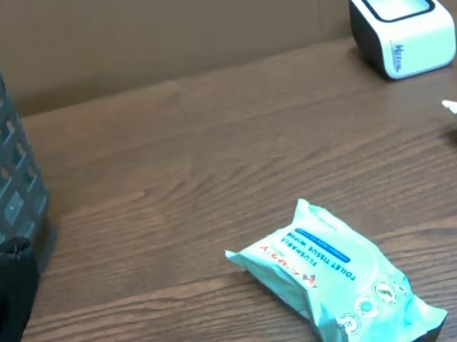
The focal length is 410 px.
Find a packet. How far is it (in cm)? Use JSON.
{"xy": [322, 266], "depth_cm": 24.8}
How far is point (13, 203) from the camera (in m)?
0.295
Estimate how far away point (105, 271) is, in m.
0.324
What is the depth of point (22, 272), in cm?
8.9
